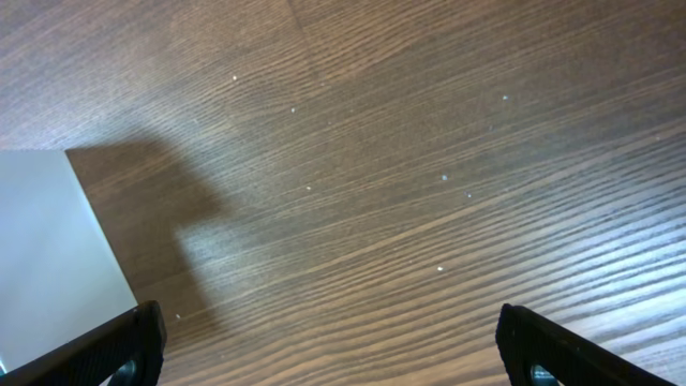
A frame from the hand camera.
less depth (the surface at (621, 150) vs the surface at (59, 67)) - the surface at (621, 150)
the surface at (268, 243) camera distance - 27 cm
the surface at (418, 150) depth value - 25 cm
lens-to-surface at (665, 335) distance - 24 cm
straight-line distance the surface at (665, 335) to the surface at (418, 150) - 21 cm
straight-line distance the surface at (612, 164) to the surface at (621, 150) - 1 cm
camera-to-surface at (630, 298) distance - 24 cm
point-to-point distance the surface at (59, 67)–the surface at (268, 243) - 22 cm
